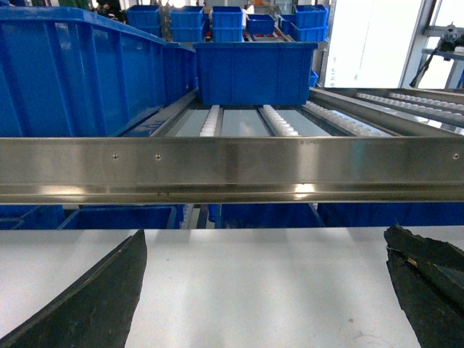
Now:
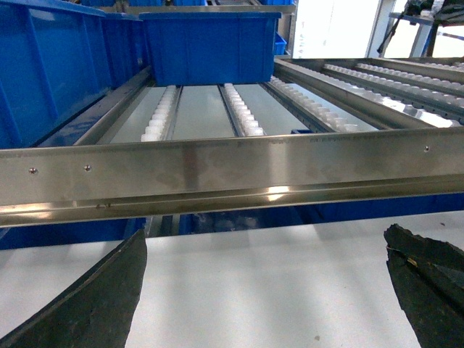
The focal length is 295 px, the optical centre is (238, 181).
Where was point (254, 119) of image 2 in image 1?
[293, 130]
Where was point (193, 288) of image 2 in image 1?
[236, 272]
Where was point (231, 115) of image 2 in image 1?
[272, 129]
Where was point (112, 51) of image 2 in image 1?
[167, 75]
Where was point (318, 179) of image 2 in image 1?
[353, 179]
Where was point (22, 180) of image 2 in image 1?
[106, 165]
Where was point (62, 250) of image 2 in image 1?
[122, 233]
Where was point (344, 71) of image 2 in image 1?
[375, 99]
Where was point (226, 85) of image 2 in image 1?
[265, 106]
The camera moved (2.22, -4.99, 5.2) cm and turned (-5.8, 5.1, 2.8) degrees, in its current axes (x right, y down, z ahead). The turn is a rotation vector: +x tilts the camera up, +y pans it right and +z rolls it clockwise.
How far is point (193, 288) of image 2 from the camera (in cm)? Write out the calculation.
Match in image 1: (236, 272)
Lens distortion: small
Corrected for the turn = (236, 272) rotated by (5.8, -5.1, -2.8) degrees = (214, 241)
Shift in y = 241 − 288 = -47 px
Pixels from centre = 241 − 181 = 60 px
Depth = (focal length × move down − pixels from centre × move ahead) / shift = (295 × (-4.99) − 60 × 5.2) / (-47) = (-1472.05 − 312) / (-47) = -1784.05 / (-47) = 38.0 cm
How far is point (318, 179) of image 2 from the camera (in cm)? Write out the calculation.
Match in image 1: (353, 179)
Lens distortion: small
Corrected for the turn = (353, 179) rotated by (5.8, -5.1, -2.8) degrees = (323, 145)
Shift in y = 145 − 179 = -34 px
Pixels from centre = 145 − 181 = -36 px
Depth = (focal length × move down − pixels from centre × move ahead) / shift = (295 × (-4.99) − (-36) × 5.2) / (-34) = (-1472.05 − (-187.2)) / (-34) = -1284.85 / (-34) = 37.8 cm
